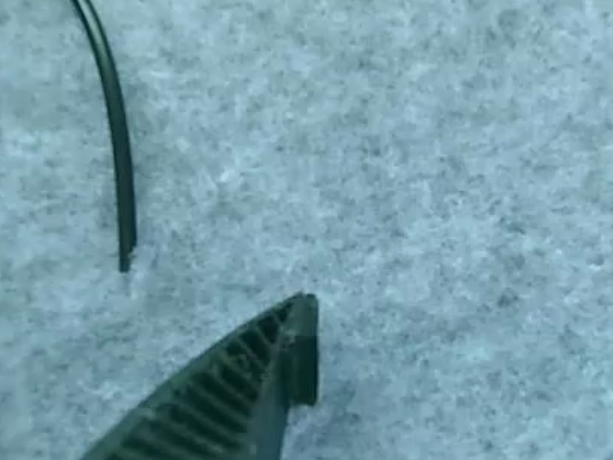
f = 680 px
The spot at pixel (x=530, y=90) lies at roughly 0.129 m from the camera.
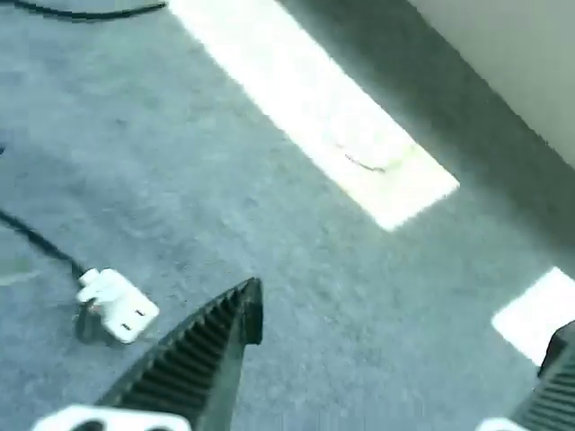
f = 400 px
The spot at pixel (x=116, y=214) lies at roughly 0.305 m from the camera.
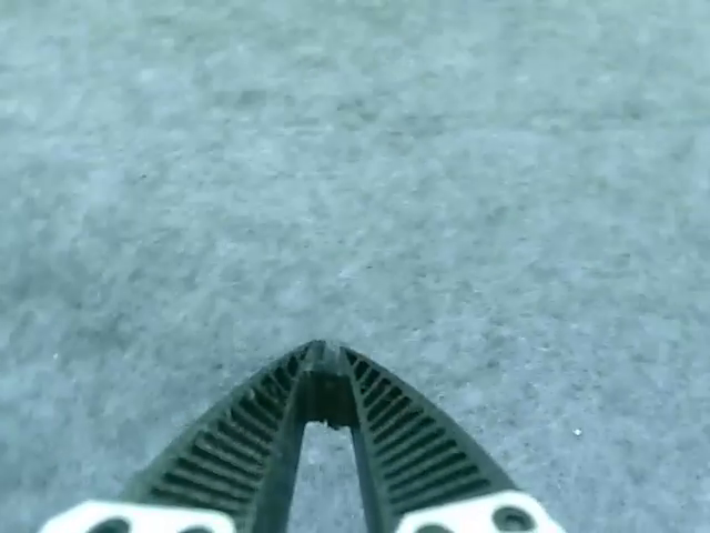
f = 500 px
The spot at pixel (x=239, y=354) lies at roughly 0.159 m from the camera.
